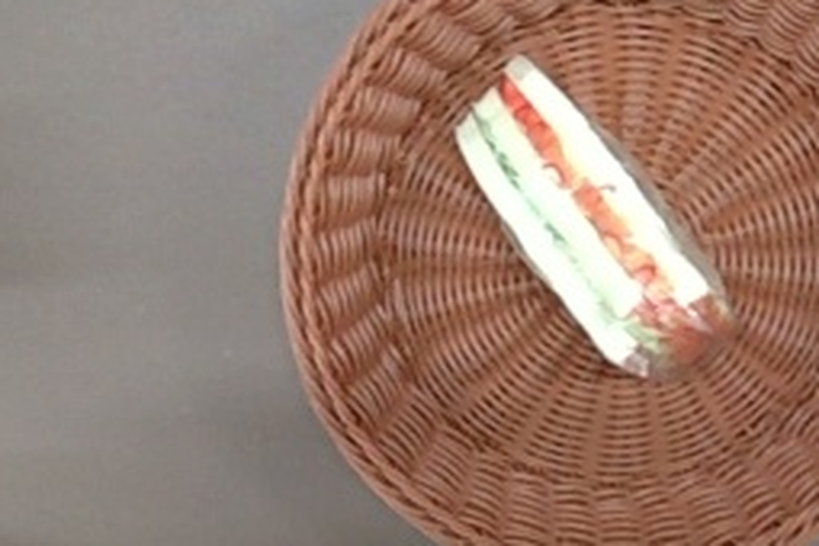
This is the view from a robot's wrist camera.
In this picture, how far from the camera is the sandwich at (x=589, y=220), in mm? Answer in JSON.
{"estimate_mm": 480}

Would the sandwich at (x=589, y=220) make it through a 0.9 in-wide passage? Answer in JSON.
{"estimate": false}

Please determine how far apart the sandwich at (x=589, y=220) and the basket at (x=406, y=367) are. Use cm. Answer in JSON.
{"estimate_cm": 14.0}

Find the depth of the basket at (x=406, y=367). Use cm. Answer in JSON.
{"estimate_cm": 58.5}

